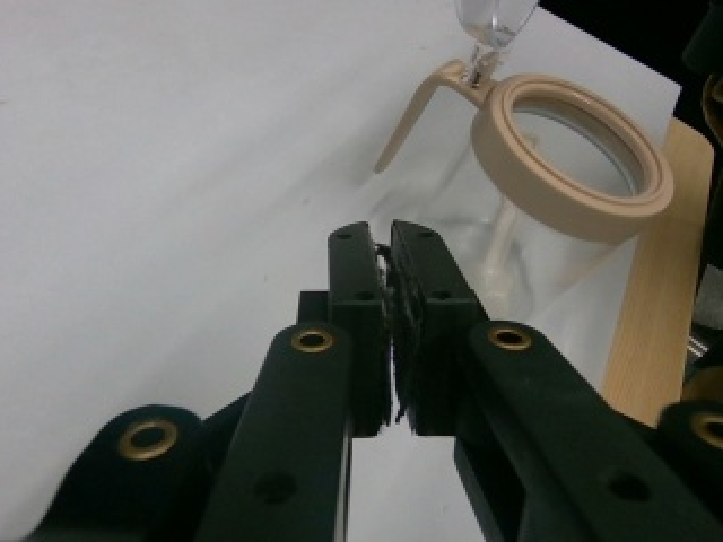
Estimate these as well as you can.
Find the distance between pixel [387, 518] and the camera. 17.9 centimetres
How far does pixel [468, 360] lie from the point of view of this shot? 7.5 centimetres
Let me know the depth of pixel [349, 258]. 10.0 centimetres
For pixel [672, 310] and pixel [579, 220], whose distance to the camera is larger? pixel [672, 310]
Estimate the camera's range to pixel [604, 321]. 28.0 centimetres
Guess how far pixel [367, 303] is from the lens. 8.4 centimetres
